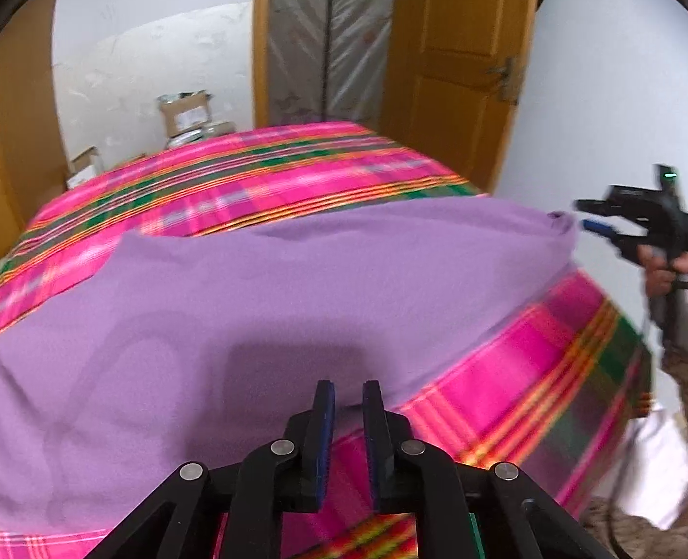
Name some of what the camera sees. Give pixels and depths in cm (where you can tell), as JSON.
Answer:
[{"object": "purple garment", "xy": [281, 308], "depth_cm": 19.5}, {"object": "bed stand cardboard boxes", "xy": [184, 116], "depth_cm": 99.5}, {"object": "wooden door", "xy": [455, 75], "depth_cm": 103.6}, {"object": "plastic-covered doorway", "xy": [324, 51]}]

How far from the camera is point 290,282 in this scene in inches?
8.39

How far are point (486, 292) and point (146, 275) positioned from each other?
278mm

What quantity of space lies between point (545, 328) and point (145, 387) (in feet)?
0.976

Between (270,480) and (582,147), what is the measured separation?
1324 millimetres

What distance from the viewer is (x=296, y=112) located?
1.578m

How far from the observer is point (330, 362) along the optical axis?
0.169 meters

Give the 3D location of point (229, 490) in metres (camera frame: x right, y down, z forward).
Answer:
(-0.030, 0.053, 0.058)

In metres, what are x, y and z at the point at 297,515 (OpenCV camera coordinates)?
(-0.024, 0.112, 0.110)

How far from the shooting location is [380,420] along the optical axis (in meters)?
0.085

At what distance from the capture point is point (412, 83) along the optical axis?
136.0 centimetres

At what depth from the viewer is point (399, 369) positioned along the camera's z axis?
170 millimetres

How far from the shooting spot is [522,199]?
46.53 inches

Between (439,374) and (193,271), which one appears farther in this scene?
(193,271)

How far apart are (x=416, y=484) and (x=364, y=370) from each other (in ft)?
0.348

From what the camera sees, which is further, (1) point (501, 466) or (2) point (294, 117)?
(2) point (294, 117)

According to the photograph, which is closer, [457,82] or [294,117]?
[457,82]

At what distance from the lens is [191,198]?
13.54 inches
